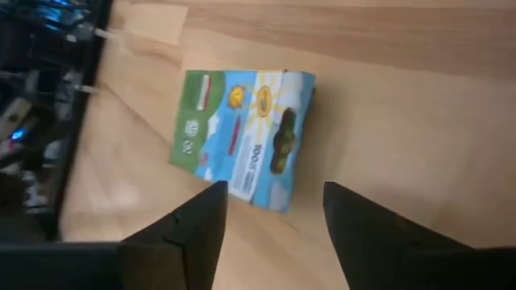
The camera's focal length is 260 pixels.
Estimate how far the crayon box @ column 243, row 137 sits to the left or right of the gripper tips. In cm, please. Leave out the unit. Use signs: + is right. -1.8
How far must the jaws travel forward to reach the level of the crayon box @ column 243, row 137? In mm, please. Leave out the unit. 45
